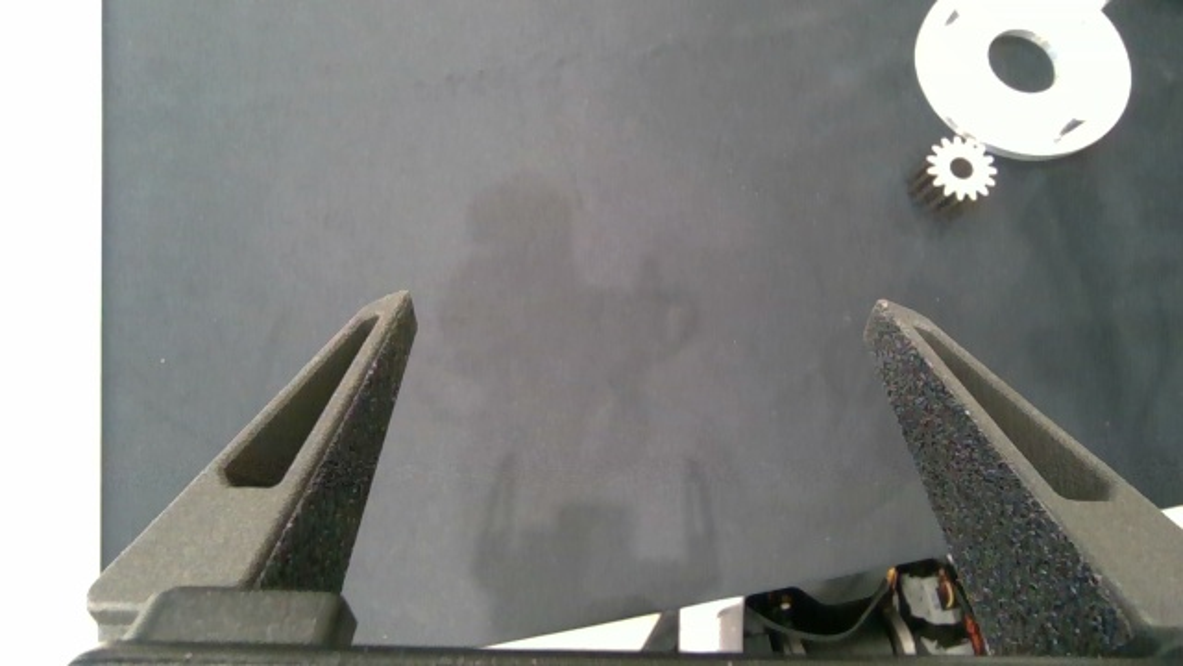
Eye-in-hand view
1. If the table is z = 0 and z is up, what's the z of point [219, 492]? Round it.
It's 11 inches up.
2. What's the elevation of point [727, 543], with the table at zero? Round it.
Its height is 0 inches.
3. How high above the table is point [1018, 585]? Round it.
It's 10 inches up.
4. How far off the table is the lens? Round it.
The camera is at 14 inches.
